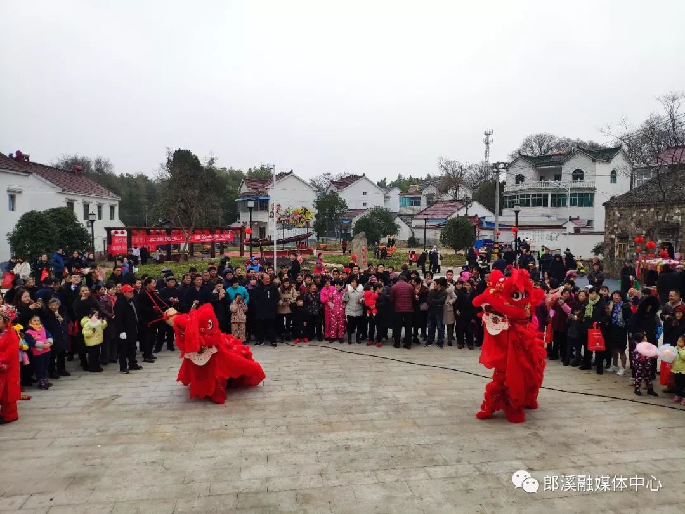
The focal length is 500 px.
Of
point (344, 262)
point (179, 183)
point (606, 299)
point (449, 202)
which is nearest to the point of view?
point (606, 299)

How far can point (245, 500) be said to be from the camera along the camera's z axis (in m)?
4.30

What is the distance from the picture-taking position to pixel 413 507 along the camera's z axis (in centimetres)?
420

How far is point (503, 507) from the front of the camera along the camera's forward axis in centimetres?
419

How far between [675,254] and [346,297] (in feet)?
44.0

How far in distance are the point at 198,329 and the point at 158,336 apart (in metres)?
3.54

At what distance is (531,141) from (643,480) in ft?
219

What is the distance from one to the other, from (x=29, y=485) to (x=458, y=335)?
7.55 m

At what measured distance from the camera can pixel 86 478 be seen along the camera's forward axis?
183 inches

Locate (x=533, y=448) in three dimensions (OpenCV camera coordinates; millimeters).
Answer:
(2049, 2056, 5336)

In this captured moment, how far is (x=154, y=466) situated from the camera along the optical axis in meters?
4.88

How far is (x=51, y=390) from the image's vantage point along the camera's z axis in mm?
7199

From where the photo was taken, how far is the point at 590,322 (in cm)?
810

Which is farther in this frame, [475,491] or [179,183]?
[179,183]

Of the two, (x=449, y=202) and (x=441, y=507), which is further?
(x=449, y=202)

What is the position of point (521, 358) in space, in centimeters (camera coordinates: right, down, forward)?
(218, 123, 606)

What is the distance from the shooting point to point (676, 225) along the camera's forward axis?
60.6ft

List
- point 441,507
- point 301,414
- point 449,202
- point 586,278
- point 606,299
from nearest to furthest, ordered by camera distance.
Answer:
point 441,507 < point 301,414 < point 606,299 < point 586,278 < point 449,202

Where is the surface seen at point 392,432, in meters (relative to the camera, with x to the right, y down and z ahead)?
(0.58, 2.01, 5.72)

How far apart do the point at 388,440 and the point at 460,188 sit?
179 ft

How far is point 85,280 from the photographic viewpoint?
1213cm

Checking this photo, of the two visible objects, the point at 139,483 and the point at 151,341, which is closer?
the point at 139,483

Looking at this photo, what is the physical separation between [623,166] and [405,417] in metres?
44.0
